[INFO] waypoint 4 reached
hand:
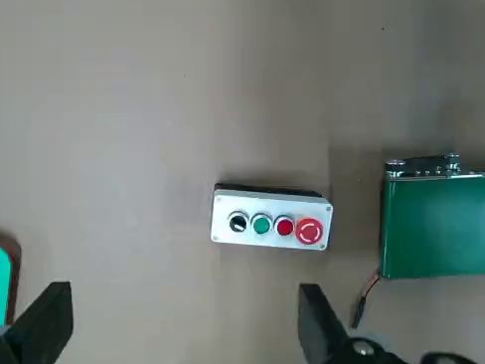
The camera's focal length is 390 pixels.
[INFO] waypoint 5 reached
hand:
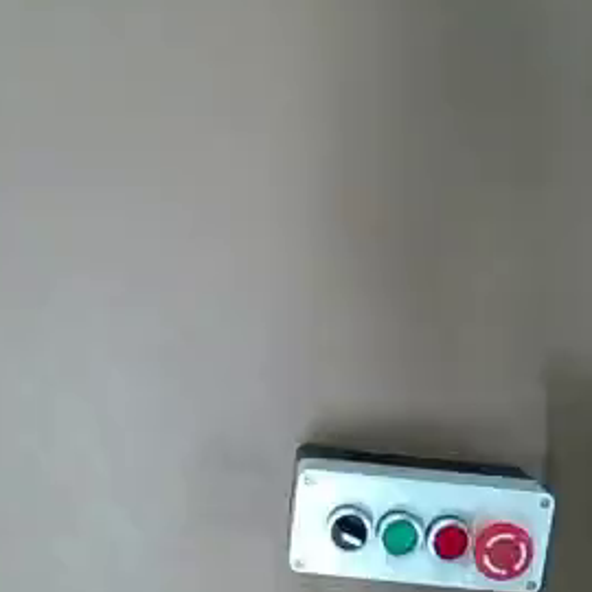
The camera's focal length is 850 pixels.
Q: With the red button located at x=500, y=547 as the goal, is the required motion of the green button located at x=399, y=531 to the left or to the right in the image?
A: right
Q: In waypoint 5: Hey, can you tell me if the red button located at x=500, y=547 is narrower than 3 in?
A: yep
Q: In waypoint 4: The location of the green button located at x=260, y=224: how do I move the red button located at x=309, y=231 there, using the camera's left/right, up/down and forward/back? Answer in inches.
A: 2.6 in to the left, 0.3 in up and 0.3 in forward
